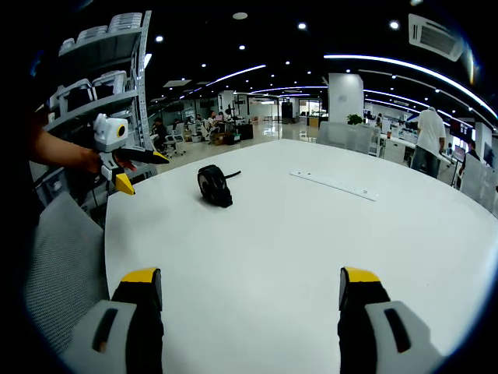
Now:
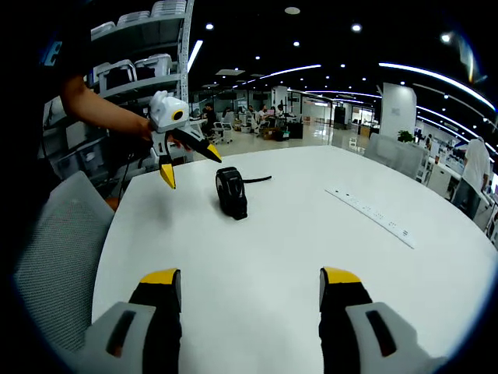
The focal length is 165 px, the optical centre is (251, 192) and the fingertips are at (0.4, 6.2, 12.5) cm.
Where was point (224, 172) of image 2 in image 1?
[206, 170]
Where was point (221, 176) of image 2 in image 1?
[204, 173]
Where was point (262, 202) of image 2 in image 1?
[240, 193]
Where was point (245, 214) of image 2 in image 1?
[231, 202]
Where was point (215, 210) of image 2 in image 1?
[201, 204]
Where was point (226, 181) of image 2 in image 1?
[211, 176]
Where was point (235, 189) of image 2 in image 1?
[220, 181]
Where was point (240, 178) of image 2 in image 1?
[221, 172]
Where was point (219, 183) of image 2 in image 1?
[203, 180]
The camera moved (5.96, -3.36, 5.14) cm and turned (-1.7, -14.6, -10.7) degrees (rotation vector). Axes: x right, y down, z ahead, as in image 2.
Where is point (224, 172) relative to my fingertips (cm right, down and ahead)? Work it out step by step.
Same point in image 1: (206, 170)
Lens distortion: small
With the camera's turn undone = (206, 170) rotated by (1.7, 14.6, 10.7) degrees = (254, 162)
Disparity in x = 254 − 224 = 30 px
Pixels from centre = 254 − 251 = 3 px
Depth = (focal length × move right − pixels from centre × move ahead) ÷ disparity = (165 × 5.96 − 3 × 5.14) ÷ 30 = (983.4 − 15.42) ÷ 30 = 967.98 ÷ 30 = 32.3 cm
Right of the camera = (x − centre x) × depth ÷ focal length = (224 − 251) × 32.3 ÷ 165 = -5.3 cm
Down from the camera = (y − centre y) × depth ÷ focal length = (172 − 192) × 32.3 ÷ 165 = -3.9 cm
From the fingertips = (right, down, depth) − fingertips = (-5.3, -3.9, 32.3) − (0.4, 6.2, 12.5) = (-5.7, -10.1, 19.8) cm
Would closing now pinch that exact spot? no
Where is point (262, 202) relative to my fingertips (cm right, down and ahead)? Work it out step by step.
Same point in image 1: (240, 193)
Lens distortion: small
With the camera's turn undone = (240, 193) rotated by (1.7, 14.6, 10.7) degrees = (283, 190)
Disparity in x = 283 − 262 = 21 px
Pixels from centre = 283 − 251 = 32 px
Depth = (focal length × move right − pixels from centre × move ahead) ÷ disparity = (165 × 5.96 − 32 × 5.14) ÷ 21 = (983.4 − 164.48) ÷ 21 = 818.92 ÷ 21 = 39.0 cm
Right of the camera ≈ 2.6 cm
Down from the camera ≈ 2.6 cm
From the fingertips = (right, down, depth) − fingertips = (2.6, 2.6, 39.0) − (0.4, 6.2, 12.5) = (2.2, -3.6, 26.5) cm
Would closing now pinch that exact spot? no
